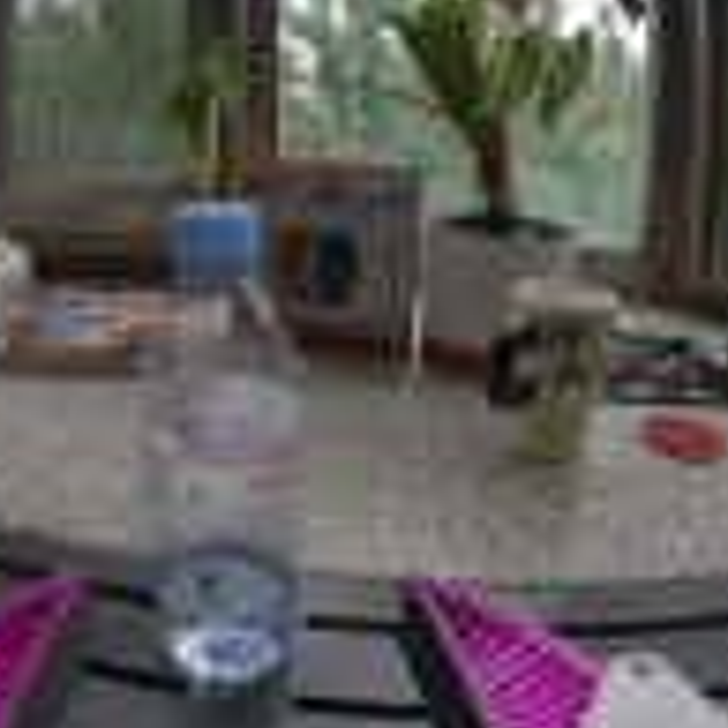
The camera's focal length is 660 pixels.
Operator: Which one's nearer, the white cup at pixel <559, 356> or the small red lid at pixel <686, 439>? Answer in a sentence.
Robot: The white cup is closest.
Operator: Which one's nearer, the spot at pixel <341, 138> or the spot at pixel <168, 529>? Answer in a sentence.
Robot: The spot at pixel <168, 529> is closest.
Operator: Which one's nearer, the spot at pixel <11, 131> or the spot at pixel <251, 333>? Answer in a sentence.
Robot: The spot at pixel <251, 333> is closest.
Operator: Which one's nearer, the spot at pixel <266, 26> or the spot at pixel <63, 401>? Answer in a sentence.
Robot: The spot at pixel <63, 401> is closest.
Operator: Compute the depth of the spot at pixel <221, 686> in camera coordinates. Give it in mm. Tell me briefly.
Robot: Roughly 279 mm from the viewpoint.
